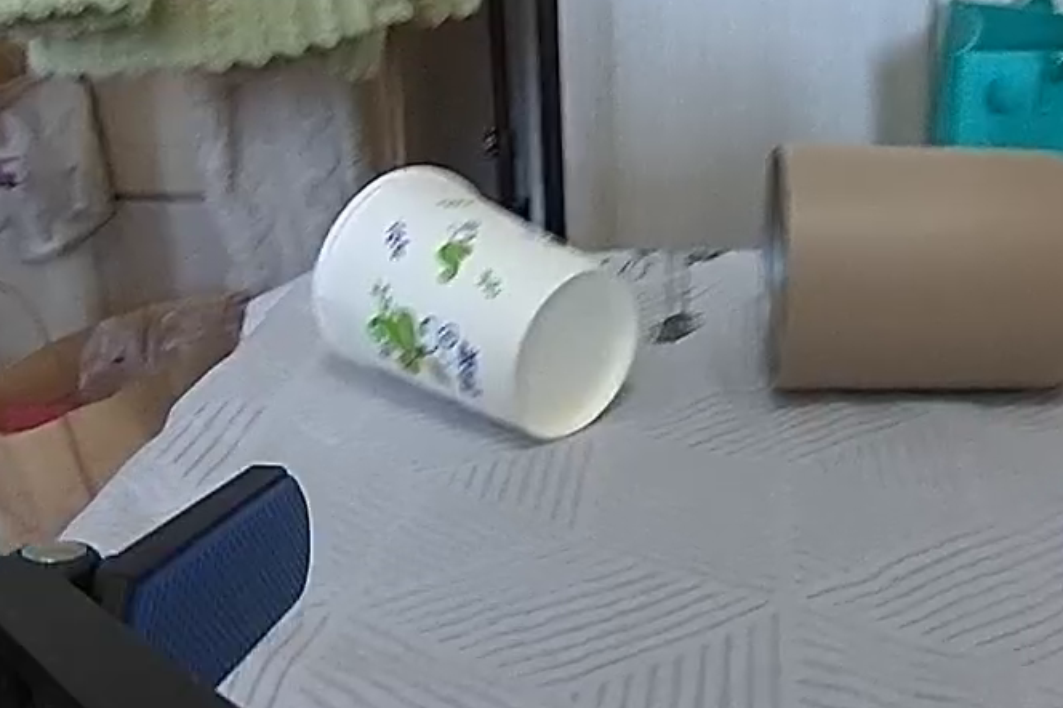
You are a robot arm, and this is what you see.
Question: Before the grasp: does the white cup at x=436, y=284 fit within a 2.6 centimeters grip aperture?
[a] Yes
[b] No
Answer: b

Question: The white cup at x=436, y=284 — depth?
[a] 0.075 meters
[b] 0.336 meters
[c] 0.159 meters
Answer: b

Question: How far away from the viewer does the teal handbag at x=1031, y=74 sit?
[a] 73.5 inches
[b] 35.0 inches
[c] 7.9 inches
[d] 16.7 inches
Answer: b

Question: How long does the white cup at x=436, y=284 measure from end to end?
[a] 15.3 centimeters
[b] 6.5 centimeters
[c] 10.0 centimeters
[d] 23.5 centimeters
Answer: c

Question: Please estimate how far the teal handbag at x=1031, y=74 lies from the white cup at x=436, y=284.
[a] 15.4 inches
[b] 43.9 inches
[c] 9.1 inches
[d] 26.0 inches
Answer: d

